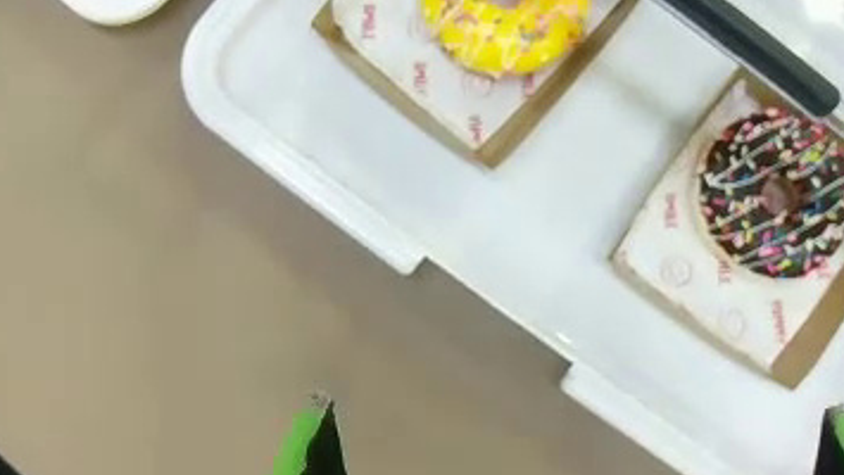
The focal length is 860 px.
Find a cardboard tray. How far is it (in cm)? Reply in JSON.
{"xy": [509, 134], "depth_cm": 47.8}
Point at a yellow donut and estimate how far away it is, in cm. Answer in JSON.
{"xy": [488, 39], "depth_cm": 45.7}
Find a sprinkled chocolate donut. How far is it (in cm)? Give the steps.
Pixel: (773, 176)
Edge pixels: (776, 108), (776, 276)
Size in pixels = 276 - 108 = 168 px
True size ~ 9.4 cm
Distance from the camera = focal length * true size / size in pixels = 860 * 9.4 / 168 = 48.1 cm
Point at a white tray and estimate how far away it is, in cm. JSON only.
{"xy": [526, 231], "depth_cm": 47.8}
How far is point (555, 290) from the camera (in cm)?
47.5
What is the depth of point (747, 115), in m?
0.490
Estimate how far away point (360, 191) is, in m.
0.468
